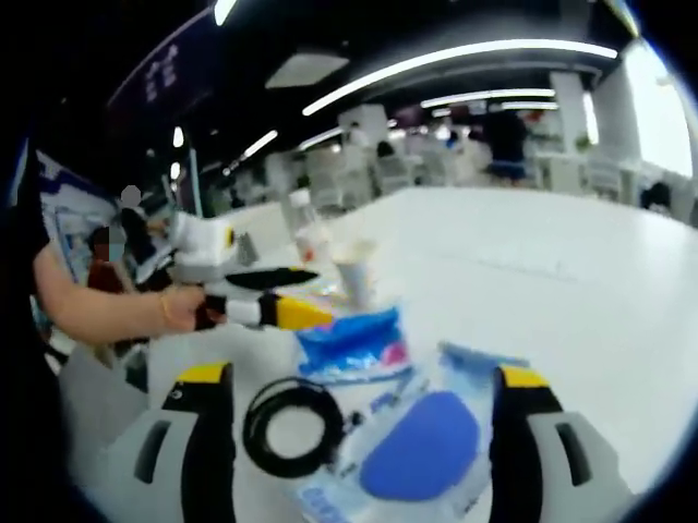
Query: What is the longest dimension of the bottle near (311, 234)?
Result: Probably 0.120 meters.
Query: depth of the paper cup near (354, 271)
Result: Maybe 0.307 meters.
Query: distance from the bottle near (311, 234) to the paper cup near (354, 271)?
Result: About 0.099 meters apart.
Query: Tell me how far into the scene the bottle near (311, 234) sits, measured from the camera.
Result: I'd estimate 0.352 meters.
